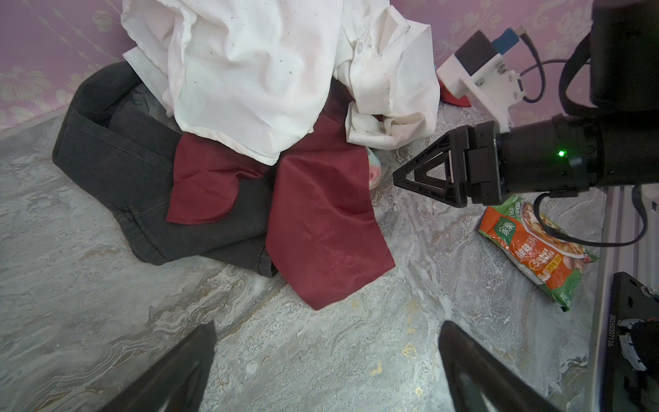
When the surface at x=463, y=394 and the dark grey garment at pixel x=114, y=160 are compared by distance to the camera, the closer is the surface at x=463, y=394.
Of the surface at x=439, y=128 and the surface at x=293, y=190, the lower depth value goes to the surface at x=293, y=190.
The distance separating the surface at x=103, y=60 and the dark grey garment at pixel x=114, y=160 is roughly 0.195 meters.
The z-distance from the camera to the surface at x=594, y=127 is 0.163 meters.
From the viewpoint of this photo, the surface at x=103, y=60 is 0.337 meters away.
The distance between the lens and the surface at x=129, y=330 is 0.220 meters.
